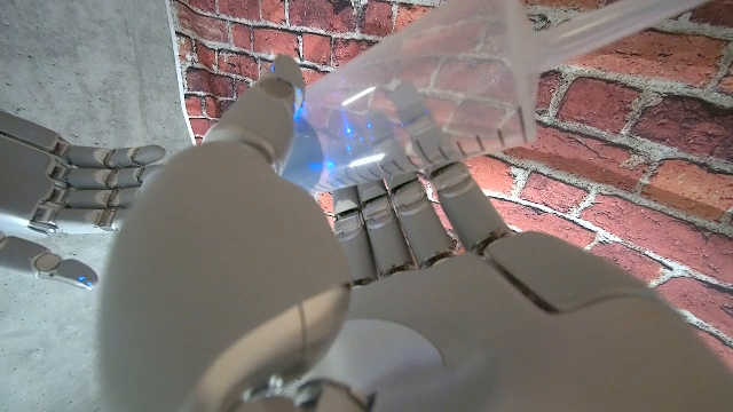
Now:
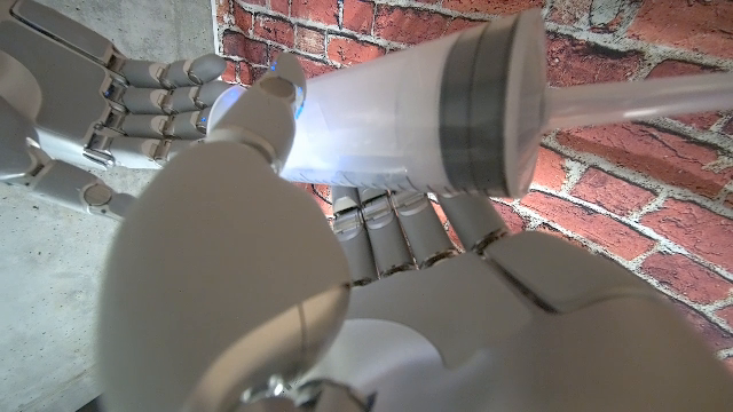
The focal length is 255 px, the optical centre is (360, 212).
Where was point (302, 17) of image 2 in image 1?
[265, 52]
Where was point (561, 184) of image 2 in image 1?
[511, 190]
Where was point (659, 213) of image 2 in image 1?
[593, 208]
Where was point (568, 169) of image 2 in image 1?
[514, 176]
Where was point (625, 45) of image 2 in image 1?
[546, 66]
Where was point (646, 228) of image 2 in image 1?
[586, 222]
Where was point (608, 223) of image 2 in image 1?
[556, 221]
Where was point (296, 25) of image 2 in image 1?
[259, 60]
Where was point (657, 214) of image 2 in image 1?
[592, 209]
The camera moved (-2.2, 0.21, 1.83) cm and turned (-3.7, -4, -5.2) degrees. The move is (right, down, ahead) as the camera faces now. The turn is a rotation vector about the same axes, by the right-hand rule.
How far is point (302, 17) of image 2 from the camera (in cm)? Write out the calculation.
In image 1: (265, 52)
Lens distortion: small, but non-square pixels can throw off triangulation
Depth by eye ~ 67.6 cm
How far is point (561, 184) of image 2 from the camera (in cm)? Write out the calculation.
In image 1: (511, 190)
Lens distortion: small
Corrected for the turn = (511, 190) rotated by (3.7, 4, 5.2) degrees = (539, 187)
Shift in x = 539 - 561 = -22 px
Pixels from centre = 539 - 360 = 179 px
Depth = (focal length * move right - pixels from centre * move ahead) / shift = (255 * (-2.2) - 179 * 1.83) / (-22) = (-561 - 327.57) / (-22) = -888.57 / (-22) = 40.4 cm
